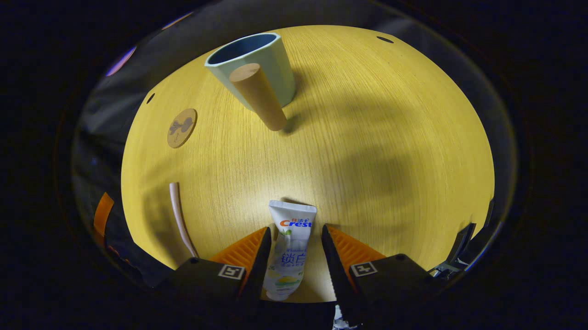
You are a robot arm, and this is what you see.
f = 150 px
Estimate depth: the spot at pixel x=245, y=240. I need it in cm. The depth is 10.8 centimeters.
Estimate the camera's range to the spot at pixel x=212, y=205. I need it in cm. 16.8 centimeters.
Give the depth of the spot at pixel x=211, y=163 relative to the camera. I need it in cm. About 17.8 centimeters.
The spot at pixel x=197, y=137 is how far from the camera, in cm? The depth is 19.0 centimeters.
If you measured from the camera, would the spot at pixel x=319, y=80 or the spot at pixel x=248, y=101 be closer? That's the spot at pixel x=248, y=101.
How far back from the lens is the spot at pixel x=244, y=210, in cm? Depth: 16.1 centimeters.
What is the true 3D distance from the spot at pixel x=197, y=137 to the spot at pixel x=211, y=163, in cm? I'd say 6.4 centimeters.
